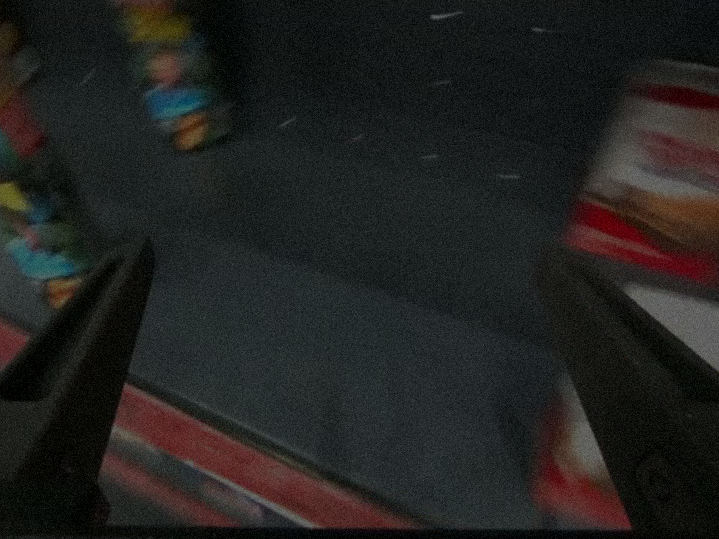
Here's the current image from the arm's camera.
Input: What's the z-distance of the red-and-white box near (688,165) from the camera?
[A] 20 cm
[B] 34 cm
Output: [B]
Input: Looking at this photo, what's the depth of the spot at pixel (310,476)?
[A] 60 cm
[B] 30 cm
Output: [B]
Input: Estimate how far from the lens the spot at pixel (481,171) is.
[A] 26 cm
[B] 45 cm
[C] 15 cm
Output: [B]
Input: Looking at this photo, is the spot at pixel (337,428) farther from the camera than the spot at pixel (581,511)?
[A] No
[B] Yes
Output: [B]
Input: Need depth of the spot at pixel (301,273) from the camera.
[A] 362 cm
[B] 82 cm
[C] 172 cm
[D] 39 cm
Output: [D]
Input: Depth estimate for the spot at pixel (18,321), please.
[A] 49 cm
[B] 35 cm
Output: [B]
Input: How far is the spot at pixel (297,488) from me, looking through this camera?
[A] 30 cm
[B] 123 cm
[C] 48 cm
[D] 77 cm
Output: [A]
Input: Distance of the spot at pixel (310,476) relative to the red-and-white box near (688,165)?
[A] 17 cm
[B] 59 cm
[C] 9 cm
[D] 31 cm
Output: [D]
